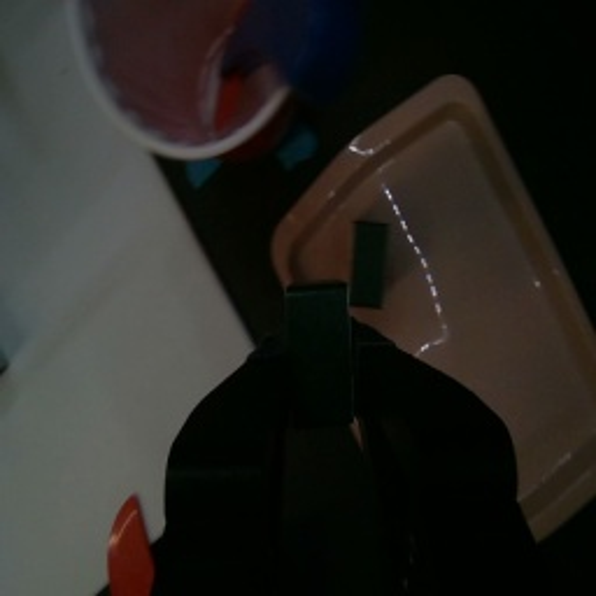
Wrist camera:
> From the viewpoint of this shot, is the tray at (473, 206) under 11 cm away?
No
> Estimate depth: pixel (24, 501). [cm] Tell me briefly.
27.0 cm.
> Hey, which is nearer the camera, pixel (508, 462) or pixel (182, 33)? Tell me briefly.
Pixel (508, 462), by the look of it.
